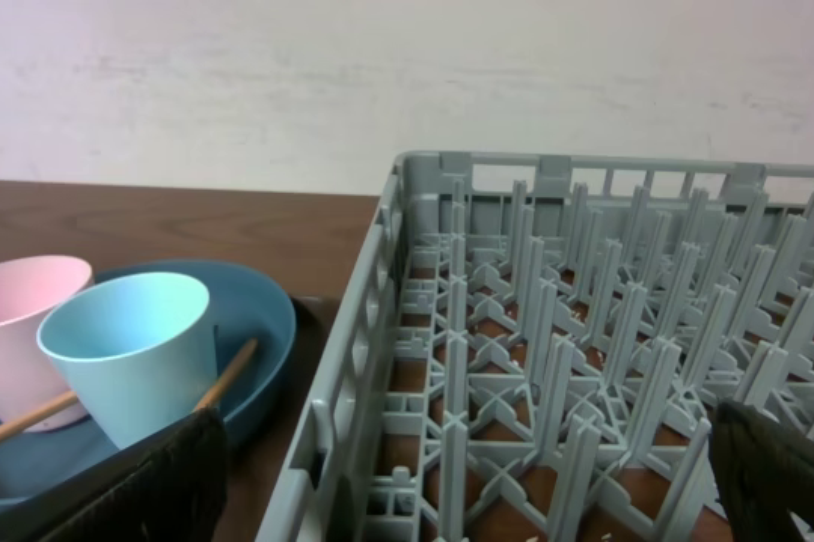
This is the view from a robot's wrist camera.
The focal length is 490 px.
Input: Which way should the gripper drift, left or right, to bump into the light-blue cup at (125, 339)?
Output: left
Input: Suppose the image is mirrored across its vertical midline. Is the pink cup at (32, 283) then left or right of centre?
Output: right
